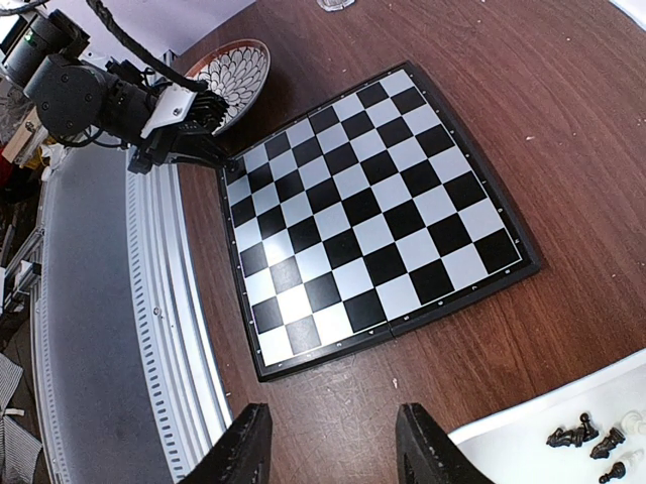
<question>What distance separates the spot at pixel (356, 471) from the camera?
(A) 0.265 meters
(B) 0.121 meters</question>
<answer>A</answer>
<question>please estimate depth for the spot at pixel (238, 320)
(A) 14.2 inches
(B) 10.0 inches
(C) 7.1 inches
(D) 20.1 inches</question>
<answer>A</answer>
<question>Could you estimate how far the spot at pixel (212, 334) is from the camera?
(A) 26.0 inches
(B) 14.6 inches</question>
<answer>B</answer>
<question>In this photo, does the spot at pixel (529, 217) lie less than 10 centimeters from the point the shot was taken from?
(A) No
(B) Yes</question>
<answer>A</answer>
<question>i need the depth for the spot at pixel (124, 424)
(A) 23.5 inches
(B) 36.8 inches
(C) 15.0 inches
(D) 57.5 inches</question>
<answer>C</answer>
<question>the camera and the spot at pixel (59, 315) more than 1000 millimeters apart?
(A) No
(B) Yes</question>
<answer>A</answer>
